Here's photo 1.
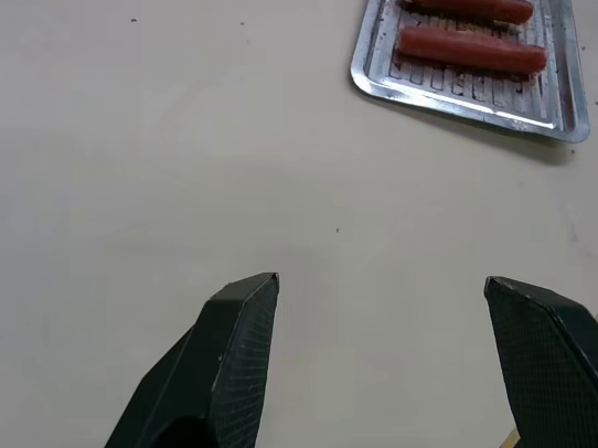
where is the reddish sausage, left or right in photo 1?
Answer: Right
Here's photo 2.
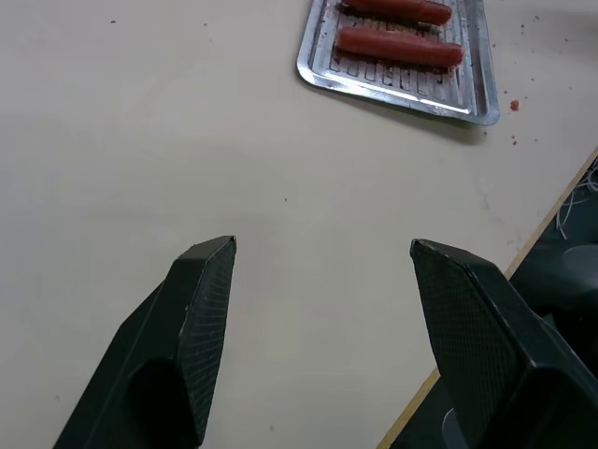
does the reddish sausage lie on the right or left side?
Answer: Right
